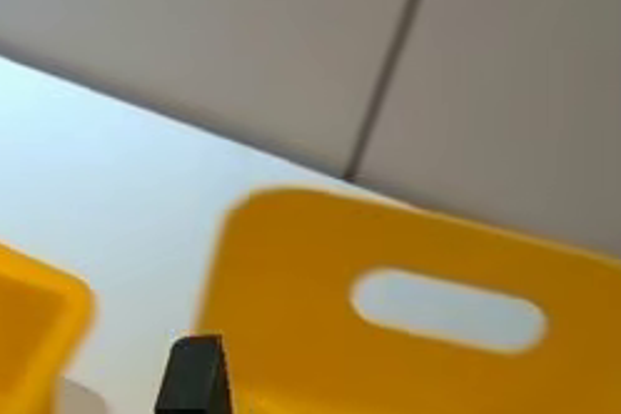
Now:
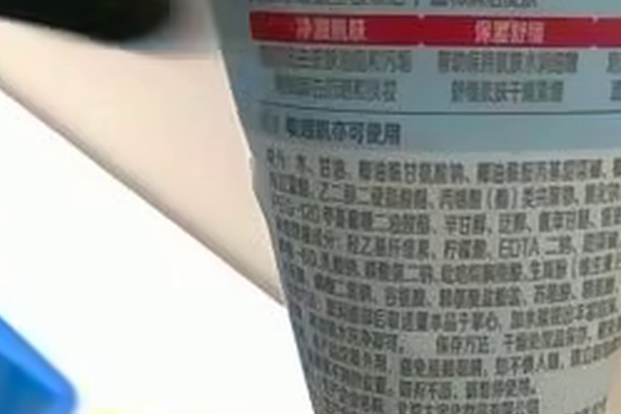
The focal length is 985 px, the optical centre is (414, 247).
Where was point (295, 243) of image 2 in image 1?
moved
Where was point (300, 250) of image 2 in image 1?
moved
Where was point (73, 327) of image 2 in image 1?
out of view
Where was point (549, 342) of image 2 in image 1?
out of view
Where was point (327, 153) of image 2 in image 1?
out of view
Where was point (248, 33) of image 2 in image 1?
moved
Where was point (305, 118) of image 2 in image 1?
moved
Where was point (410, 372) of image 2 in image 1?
out of view
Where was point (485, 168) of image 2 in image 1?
out of view
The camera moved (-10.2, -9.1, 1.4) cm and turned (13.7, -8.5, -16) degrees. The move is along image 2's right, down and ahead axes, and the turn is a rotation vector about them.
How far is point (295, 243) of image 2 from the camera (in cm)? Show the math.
In image 1: it moved, so can't triangulate
Depth by eye ≈ 10.4 cm
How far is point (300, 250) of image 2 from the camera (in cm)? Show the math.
In image 1: it moved, so can't triangulate
Depth by eye ≈ 10.4 cm
